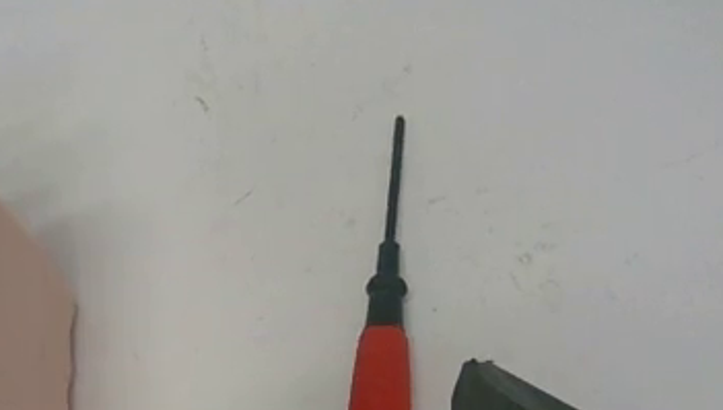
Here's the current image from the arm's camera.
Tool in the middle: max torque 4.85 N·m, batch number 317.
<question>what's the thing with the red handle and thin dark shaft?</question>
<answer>It looks like a screwdriver.</answer>
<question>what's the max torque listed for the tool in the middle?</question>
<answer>Its max torque is listed as 4.85 N·m.</answer>
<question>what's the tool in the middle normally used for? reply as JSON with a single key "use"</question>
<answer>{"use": "turning screws"}</answer>
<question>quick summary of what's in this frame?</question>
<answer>A red-handled screwdriver with a dark shaft lies on a scuffed white surface, with a dark object at the bottom edge and a pinkish-tan shape at the left.</answer>
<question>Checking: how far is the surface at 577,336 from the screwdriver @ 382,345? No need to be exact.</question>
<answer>71 mm</answer>
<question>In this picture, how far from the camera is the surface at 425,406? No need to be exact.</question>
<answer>340 mm</answer>
